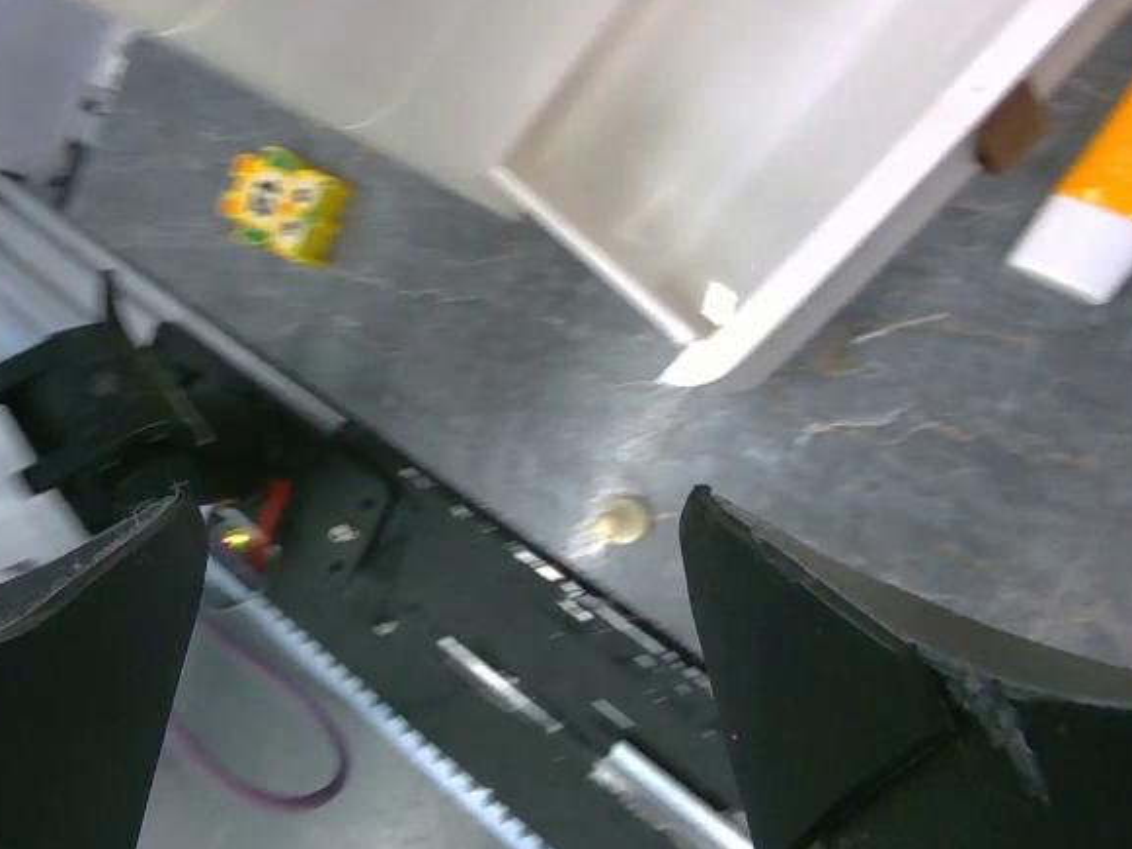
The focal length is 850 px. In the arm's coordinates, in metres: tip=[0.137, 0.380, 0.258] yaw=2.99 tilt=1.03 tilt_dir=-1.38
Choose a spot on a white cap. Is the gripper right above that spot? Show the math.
White cap: pixel (1084, 248)
Going straight down, the gripper lands at: (727, 483)
Gap right in the image ≈ 0.125 m
Gap up in the image ≈ 0.082 m
Image right, in the arm's axes = (cos(yaw), sin(yaw)) = (cos(2.99), sin(2.99)) = (-0.989, 0.151)
Image up, in the arm's axes = (-sin(yaw), cos(yaw)) = (-0.151, -0.989)
Move = gap right × image right + gap up × image up = 0.125 × (-0.989, 0.151) + 0.082 × (-0.151, -0.989) = (-0.136, -0.062) m
Goal = tip + move = (0.137, 0.380) + (-0.136, -0.062) = (0.001, 0.318) m
Length of the move = √((-0.136)² + (-0.062)²) = 0.149 m
Lined up (within 0.02 m)? 0.149 ≥ 0.02, so no
